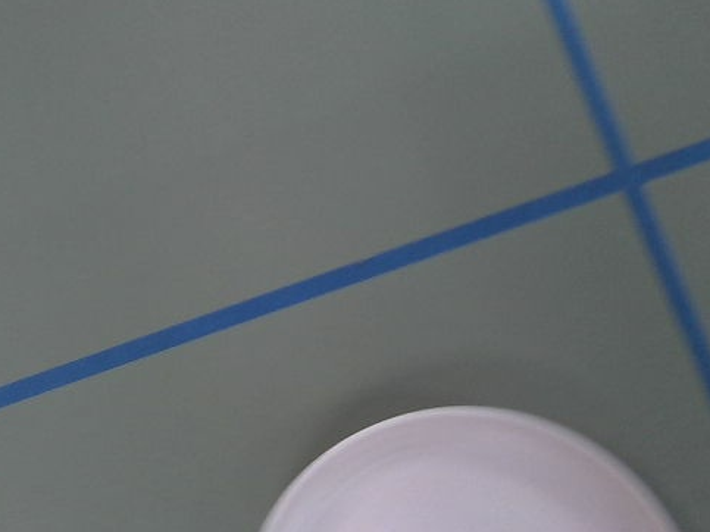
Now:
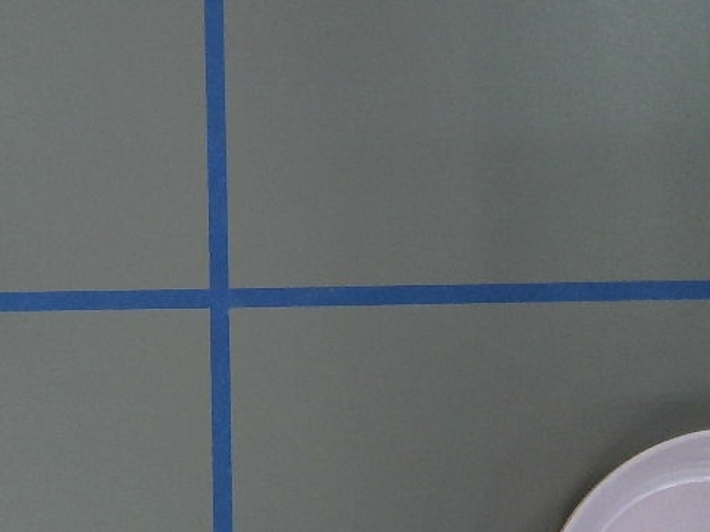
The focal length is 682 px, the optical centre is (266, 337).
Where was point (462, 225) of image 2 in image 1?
[6, 318]
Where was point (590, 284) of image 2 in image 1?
[151, 337]
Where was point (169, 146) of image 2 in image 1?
out of view
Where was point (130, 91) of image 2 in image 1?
out of view
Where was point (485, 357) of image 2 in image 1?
[68, 445]
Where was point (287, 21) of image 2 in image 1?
out of view
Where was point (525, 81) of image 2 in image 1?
[27, 154]
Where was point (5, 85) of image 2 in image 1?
out of view
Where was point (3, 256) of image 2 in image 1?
out of view
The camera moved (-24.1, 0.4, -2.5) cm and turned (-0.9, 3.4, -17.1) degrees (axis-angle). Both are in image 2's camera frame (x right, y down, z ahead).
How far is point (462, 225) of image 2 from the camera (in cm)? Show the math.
Same point in image 1: (6, 318)
Lens distortion: small
With the camera's turn undone = (6, 318) rotated by (0.9, -3.4, 17.1) degrees = (-22, 223)
Shift in x = -22 - 462 = -484 px
Pixels from centre = -22 - 266 = -288 px
Depth = (focal length * move right - pixels from centre * move ahead) / shift = (682 * (-24.1) - (-288) * (-2.5)) / (-484) = (-16436.2 - 720) / (-484) = -17156.2 / (-484) = 35.4 cm
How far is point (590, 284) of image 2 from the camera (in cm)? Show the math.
Same point in image 1: (151, 337)
Lens distortion: small
With the camera's turn undone = (151, 337) rotated by (0.9, -3.4, 17.1) degrees = (116, 286)
Shift in x = 116 - 590 = -474 px
Pixels from centre = 116 - 266 = -150 px
Depth = (focal length * move right - pixels from centre * move ahead) / shift = (682 * (-24.1) - (-150) * (-2.5)) / (-474) = (-16436.2 - 375) / (-474) = -16811.2 / (-474) = 35.5 cm
